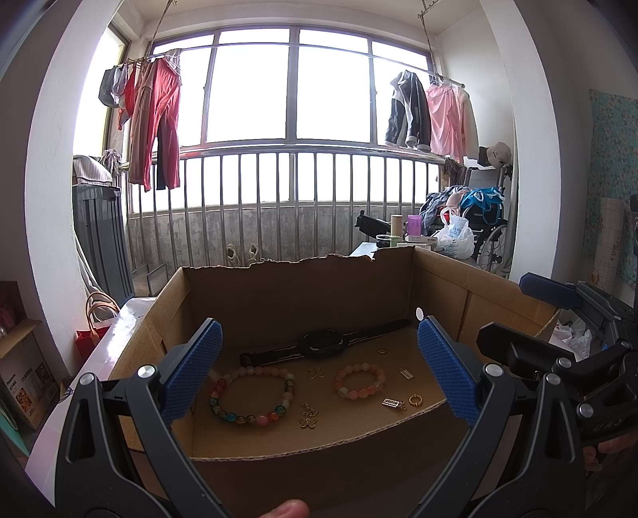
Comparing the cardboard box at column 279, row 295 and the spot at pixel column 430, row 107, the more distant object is the spot at pixel column 430, row 107.
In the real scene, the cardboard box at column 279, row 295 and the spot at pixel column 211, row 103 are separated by 216 cm, point to point.
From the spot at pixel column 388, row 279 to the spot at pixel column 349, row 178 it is 176 cm.
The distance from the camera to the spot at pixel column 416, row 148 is 147 cm.
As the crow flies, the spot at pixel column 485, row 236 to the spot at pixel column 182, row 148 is 238 cm.
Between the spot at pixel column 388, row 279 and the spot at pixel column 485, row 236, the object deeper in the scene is the spot at pixel column 485, row 236.
